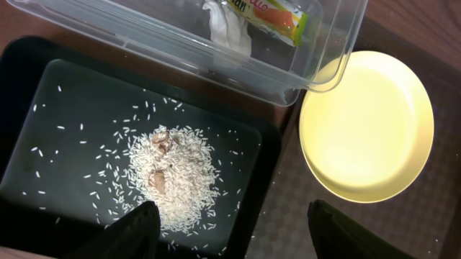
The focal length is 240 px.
Self-check: in my camera frame, up or down to aim at the snack wrapper?
up

Depth to the black tray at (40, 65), please. Measure in inches. Leave out the unit.
9.4

Left or right: which way must the jaws travel to line up with the black tray?
left

Based on this wrist cam shot, is the plate at (367, 119) left of where the TCP is now? Write 1 for yes and 0 for no.
0

Tell me the along-axis distance from the gripper's tips to the plate at (367, 119). Measure in inches. Leave out the unit.
8.1

